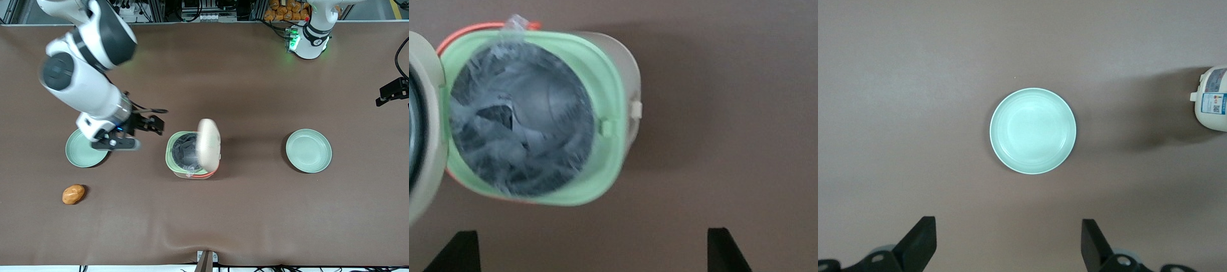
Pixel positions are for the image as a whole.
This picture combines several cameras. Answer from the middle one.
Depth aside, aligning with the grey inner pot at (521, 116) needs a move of 7.2 centimeters to the left and 1.3 centimeters up.
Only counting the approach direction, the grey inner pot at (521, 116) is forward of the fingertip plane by 16.1 centimeters.
